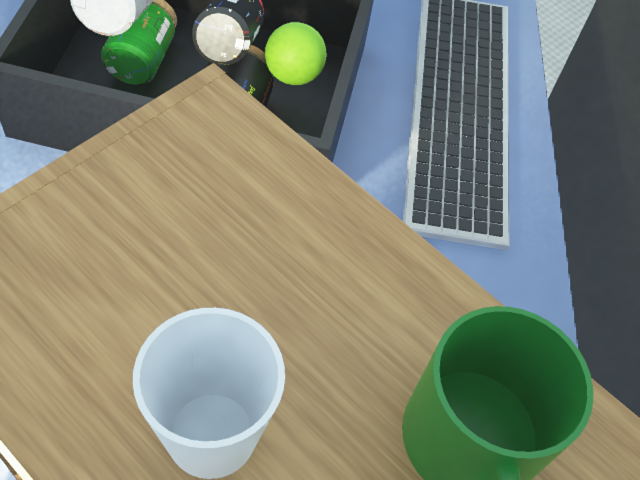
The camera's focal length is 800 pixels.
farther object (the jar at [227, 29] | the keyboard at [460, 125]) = The keyboard
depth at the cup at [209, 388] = 435 mm
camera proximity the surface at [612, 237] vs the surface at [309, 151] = The surface at [309, 151]
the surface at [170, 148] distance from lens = 536 mm
